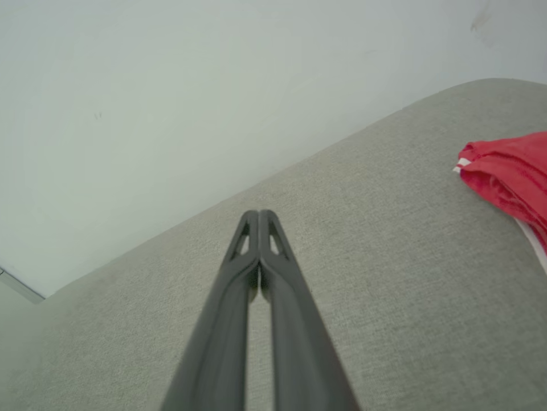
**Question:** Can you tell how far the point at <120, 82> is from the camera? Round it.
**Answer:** It's roughly 56 cm from the lens.

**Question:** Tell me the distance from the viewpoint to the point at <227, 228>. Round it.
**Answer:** 39 cm.

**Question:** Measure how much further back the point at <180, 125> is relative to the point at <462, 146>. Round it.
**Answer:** I'd say 32 cm.

